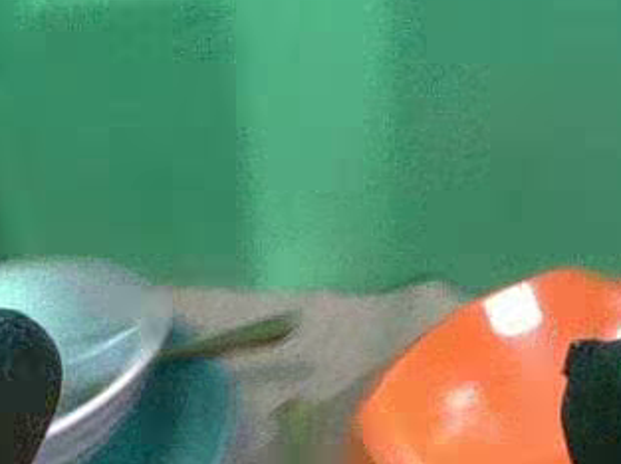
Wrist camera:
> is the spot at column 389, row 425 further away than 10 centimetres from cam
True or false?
True
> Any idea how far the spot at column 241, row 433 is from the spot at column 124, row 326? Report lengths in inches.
Straight line: 3.0 inches.
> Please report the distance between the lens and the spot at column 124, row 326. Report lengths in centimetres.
The depth is 33.5 centimetres.
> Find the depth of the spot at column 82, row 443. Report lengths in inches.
11.4 inches from the camera.
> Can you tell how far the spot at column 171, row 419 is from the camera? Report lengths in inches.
Depth: 13.6 inches.
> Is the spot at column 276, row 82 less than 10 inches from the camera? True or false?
False
